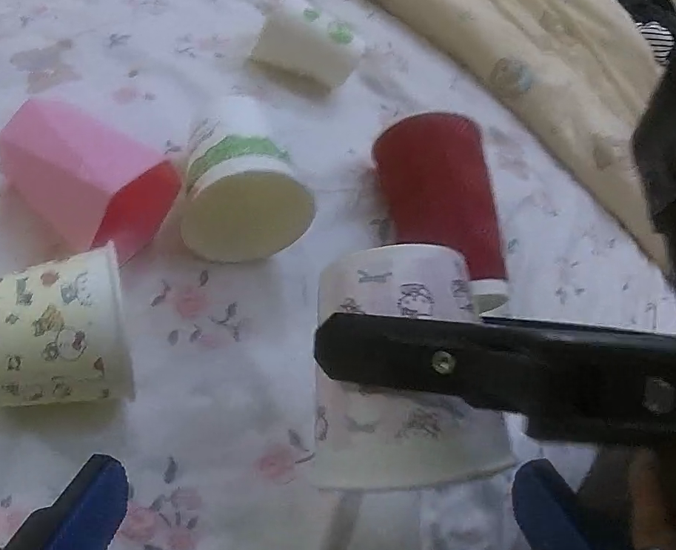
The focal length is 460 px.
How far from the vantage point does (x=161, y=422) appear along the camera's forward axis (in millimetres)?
199

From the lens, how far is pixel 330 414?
130 millimetres

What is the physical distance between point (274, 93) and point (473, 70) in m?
0.257

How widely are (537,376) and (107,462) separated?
0.099 metres

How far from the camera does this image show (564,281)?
37.7cm

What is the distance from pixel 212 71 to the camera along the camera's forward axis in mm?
325

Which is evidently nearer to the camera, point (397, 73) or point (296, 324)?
point (296, 324)

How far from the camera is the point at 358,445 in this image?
0.121 metres

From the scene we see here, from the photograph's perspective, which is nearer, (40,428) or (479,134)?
(40,428)

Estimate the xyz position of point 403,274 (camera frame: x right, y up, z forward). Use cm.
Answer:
(2.0, 0.0, 13.6)

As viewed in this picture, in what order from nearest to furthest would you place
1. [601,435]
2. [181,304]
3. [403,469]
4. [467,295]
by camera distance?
[601,435], [403,469], [467,295], [181,304]

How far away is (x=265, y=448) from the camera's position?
0.704 feet

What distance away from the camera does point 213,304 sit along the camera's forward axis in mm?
243

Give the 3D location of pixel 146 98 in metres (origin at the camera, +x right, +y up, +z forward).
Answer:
(-0.131, 0.127, 0.285)

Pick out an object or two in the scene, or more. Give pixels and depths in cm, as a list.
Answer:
- white floral sheet (206, 463): 19.8 cm
- green-banded cup (243, 196): 22.1 cm
- pink cup (80, 181): 17.8 cm
- cartoon-print cup (43, 330): 14.1 cm

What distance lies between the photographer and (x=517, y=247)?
372 millimetres

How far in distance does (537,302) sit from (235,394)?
9.97 inches

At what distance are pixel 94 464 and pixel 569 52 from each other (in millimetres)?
740
